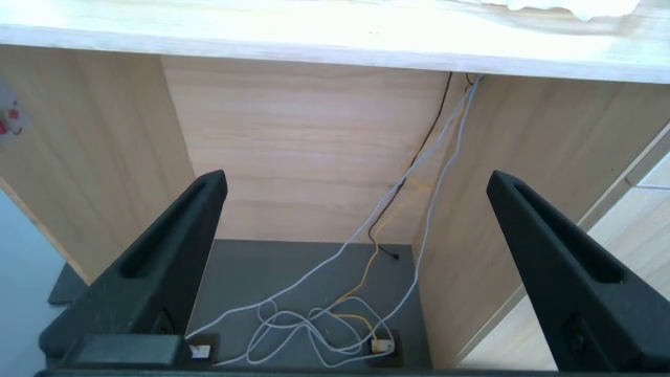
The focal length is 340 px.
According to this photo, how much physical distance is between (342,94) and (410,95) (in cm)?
16.8

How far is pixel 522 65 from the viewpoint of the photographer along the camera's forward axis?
25.7 centimetres

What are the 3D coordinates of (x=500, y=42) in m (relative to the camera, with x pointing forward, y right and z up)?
(0.267, 0.125, 0.119)

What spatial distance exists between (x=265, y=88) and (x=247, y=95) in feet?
0.167

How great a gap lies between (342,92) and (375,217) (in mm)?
483

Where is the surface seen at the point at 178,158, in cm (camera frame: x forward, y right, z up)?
(91.9, -41.9, 10.2)

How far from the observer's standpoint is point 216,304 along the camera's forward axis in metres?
1.128

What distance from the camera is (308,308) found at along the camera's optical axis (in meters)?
1.137

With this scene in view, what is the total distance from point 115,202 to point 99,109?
6.66 inches

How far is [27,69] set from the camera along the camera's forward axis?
0.444 meters

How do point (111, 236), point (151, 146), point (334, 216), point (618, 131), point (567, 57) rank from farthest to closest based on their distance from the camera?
point (334, 216), point (151, 146), point (111, 236), point (618, 131), point (567, 57)

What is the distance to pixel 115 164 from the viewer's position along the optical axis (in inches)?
25.26

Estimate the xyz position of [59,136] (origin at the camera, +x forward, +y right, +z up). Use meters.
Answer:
(0.502, -0.402, 0.088)

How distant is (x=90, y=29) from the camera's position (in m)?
0.242

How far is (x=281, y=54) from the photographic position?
0.830ft

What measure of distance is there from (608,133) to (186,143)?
3.042 feet

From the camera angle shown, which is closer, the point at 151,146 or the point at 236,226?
the point at 151,146

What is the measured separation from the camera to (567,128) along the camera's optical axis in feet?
1.744

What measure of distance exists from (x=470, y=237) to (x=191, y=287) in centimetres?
81.8

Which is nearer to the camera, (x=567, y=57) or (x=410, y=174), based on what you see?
(x=567, y=57)

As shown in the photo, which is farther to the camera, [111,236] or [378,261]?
[378,261]

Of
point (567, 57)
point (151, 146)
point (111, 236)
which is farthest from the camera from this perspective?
point (151, 146)

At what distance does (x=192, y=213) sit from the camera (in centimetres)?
11.1
